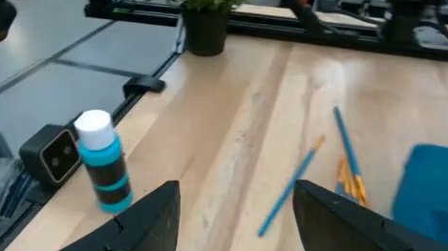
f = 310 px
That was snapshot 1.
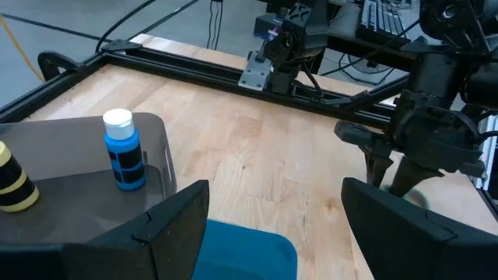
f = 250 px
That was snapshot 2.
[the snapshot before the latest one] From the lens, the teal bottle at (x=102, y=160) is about 25.0 centimetres away.
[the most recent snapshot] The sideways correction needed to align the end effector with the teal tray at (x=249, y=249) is 1.2 centimetres left.
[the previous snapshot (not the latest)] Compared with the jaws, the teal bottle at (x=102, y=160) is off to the left.
